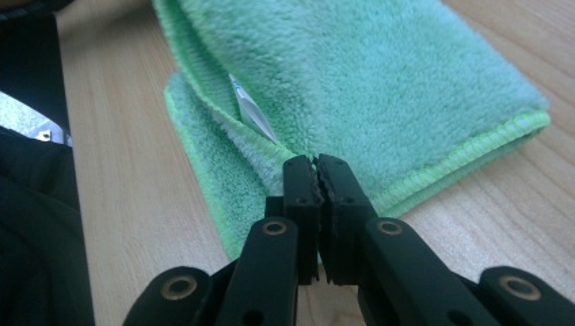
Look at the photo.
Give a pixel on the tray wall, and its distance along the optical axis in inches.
No tray wall in view.
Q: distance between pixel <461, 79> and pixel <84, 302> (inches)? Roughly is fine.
8
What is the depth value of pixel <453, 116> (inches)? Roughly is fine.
4
